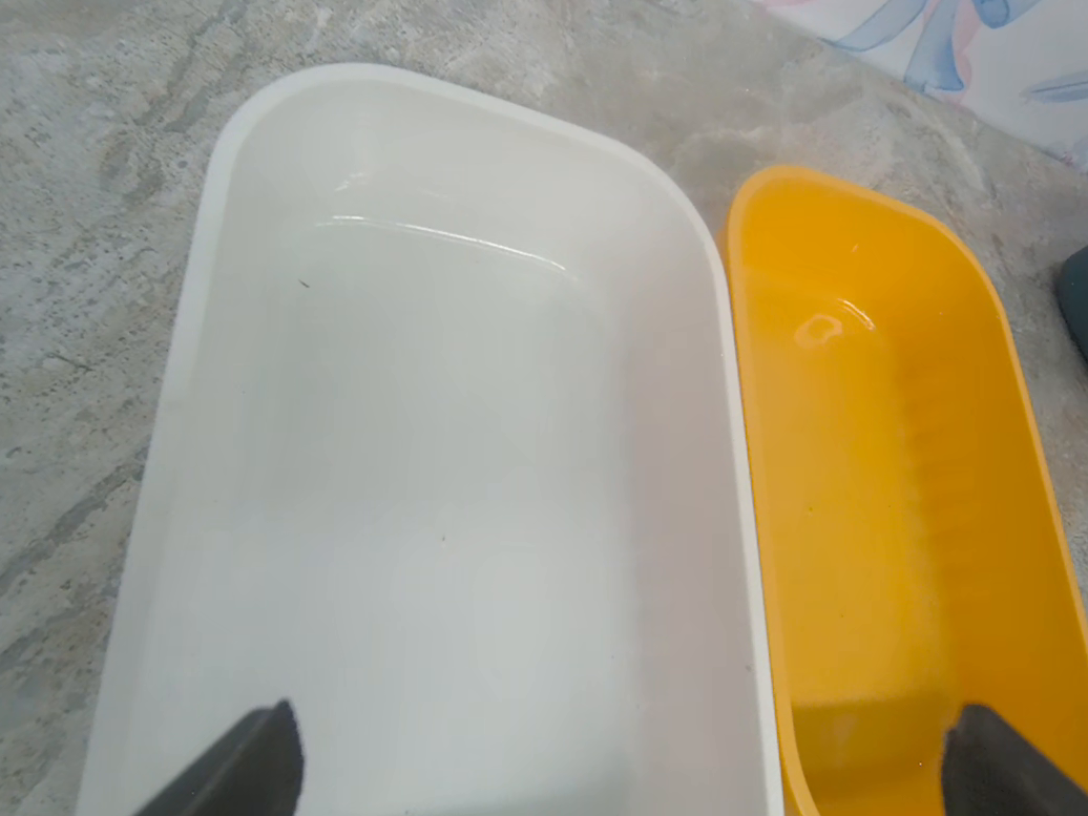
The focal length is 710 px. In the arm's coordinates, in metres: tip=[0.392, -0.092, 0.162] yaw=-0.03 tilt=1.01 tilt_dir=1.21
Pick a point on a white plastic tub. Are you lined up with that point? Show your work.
White plastic tub: pixel (443, 530)
Spot straight below the gripper: (388, 731)
Gap right in the image ≈ 0.010 m
Gap up in the image ≈ 0.056 m
Image right, in the arm's axes = (cos(yaw), sin(yaw)) = (cos(-0.03), sin(-0.03)) = (1.000, -0.030)
Image up, in the arm's axes = (-sin(yaw), cos(yaw)) = (0.030, 1.000)
Move = gap right × image right + gap up × image up = 0.010 × (1.000, -0.030) + 0.056 × (0.030, 1.000) = (0.012, 0.056) m
Target = tip + move = (0.392, -0.092) + (0.012, 0.056) = (0.404, -0.036) m
Length of the move = √(0.012² + 0.056²) = 0.057 m
Lined up (within 0.02 m)? 0.057 ≥ 0.02, so no
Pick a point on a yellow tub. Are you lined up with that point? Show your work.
Yellow tub: pixel (920, 588)
Spot straight below the gripper: (388, 731)
Gap right in the image ≈ 0.237 m
Gap up in the image ≈ 0.052 m
Image right, in the arm's axes = (cos(yaw), sin(yaw)) = (cos(-0.03), sin(-0.03)) = (1.000, -0.030)
Image up, in the arm's axes = (-sin(yaw), cos(yaw)) = (0.030, 1.000)
Move = gap right × image right + gap up × image up = 0.237 × (1.000, -0.030) + 0.052 × (0.030, 1.000) = (0.239, 0.045) m
Target = tip + move = (0.392, -0.092) + (0.239, 0.045) = (0.631, -0.047) m
Length of the move = √(0.239² + 0.045²) = 0.243 m
Lined up (within 0.02 m)? 0.243 ≥ 0.02, so no
